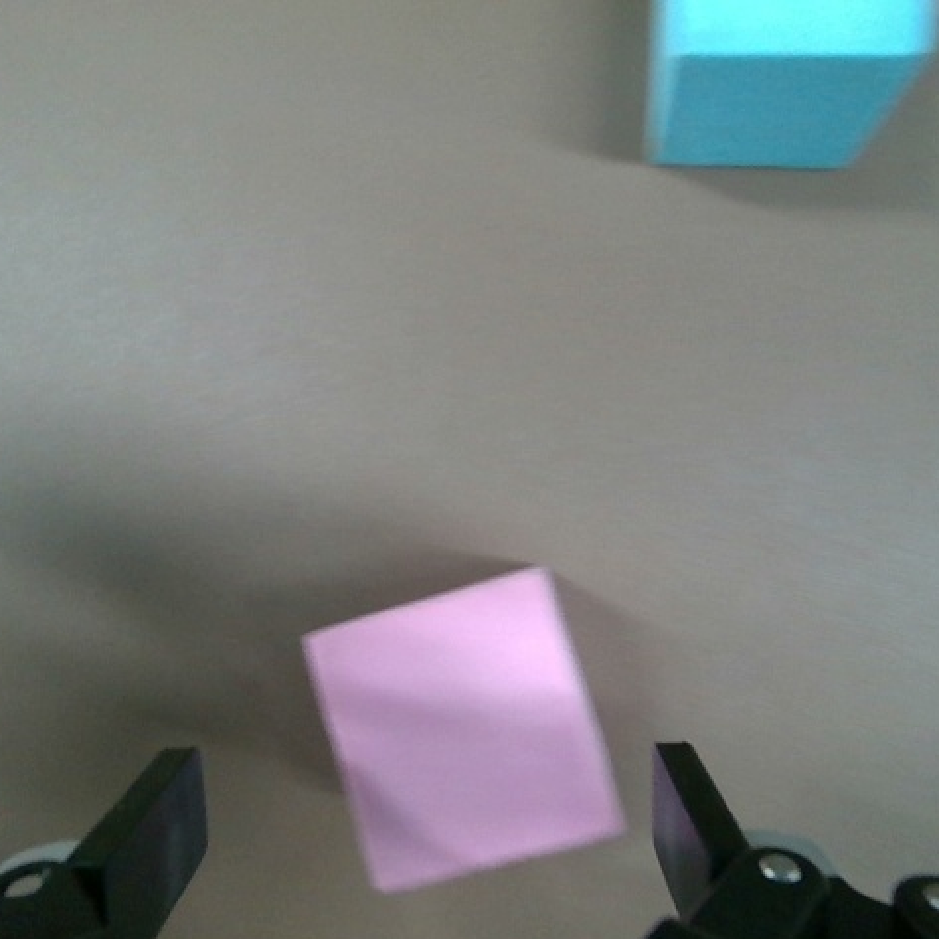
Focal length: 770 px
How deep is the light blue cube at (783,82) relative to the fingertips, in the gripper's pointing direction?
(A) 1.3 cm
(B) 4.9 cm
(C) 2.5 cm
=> B
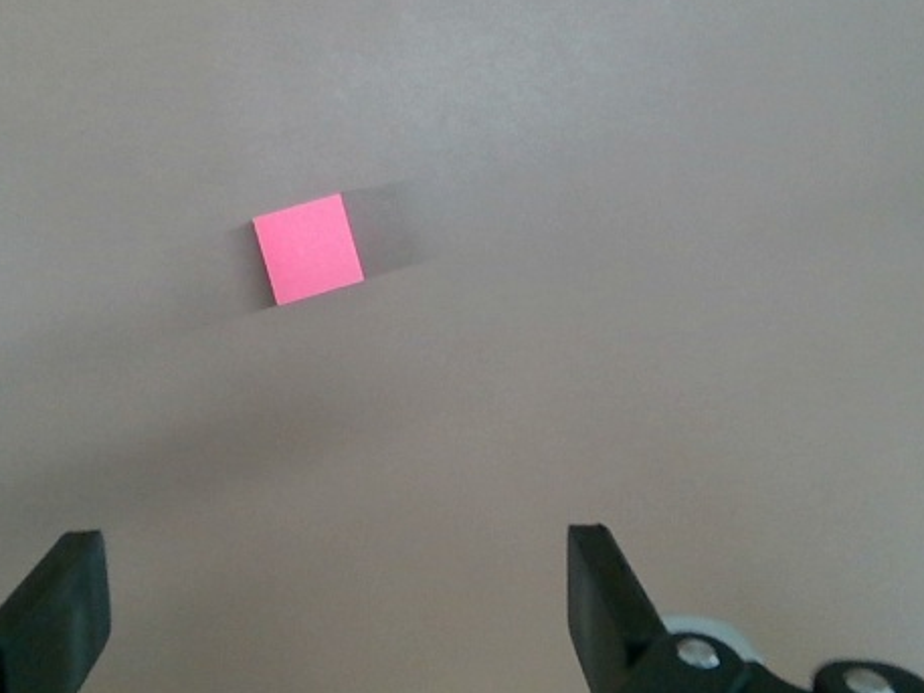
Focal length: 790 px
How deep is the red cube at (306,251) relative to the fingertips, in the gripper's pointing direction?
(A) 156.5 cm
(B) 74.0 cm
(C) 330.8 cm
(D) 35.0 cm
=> D
